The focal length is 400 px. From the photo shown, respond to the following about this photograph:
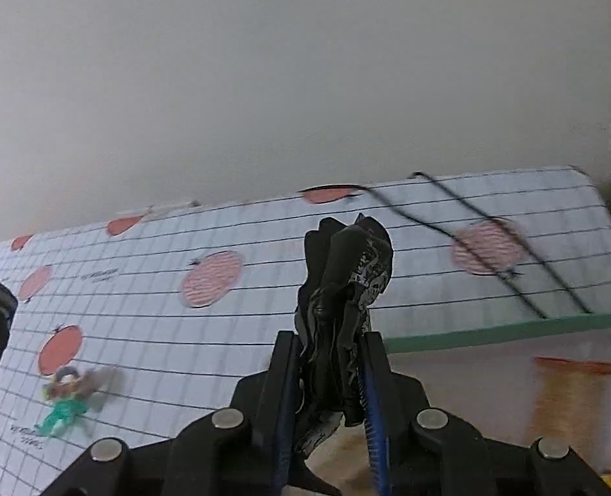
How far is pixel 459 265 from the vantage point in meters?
0.310

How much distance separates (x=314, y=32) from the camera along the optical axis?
1.236 ft

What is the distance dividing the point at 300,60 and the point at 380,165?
0.530 feet

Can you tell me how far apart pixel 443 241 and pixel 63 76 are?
53.4 cm

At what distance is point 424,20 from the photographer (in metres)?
0.344

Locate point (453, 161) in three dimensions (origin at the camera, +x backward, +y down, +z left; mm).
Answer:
(-455, -105, -179)

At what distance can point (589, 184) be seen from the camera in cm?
32.0

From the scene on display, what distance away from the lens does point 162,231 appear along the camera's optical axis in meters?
0.472

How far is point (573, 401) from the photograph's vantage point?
7.07 inches

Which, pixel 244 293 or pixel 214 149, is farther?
pixel 214 149

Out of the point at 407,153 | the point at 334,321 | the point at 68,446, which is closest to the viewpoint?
the point at 334,321

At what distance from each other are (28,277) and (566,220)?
0.697 meters

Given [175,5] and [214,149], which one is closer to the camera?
[175,5]

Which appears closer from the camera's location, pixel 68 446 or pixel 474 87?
pixel 68 446

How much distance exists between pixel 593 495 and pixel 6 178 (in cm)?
87.7

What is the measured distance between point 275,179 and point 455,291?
12.02 inches

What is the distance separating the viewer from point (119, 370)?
337 mm

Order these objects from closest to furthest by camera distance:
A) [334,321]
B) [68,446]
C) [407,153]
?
1. [334,321]
2. [68,446]
3. [407,153]

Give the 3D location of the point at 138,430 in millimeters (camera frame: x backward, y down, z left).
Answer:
(-286, 150, 139)

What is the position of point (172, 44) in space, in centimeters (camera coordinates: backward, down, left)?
(-40.8, -23.7, 15.9)

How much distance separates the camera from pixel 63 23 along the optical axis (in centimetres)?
39.5

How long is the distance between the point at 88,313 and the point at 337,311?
0.386m

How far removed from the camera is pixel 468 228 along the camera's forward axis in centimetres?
33.2
